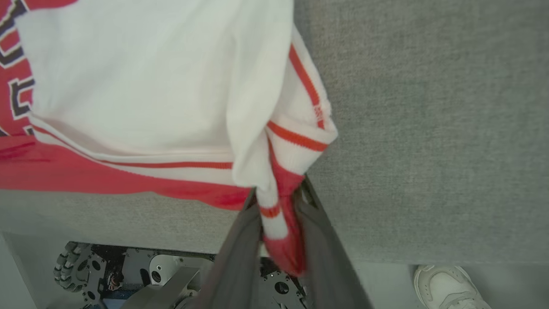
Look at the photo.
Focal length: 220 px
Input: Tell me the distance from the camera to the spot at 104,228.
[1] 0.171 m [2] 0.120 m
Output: [1]
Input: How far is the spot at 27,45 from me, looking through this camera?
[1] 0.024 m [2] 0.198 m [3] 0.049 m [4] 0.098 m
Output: [4]
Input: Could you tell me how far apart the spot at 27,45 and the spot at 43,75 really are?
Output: 0.017 m
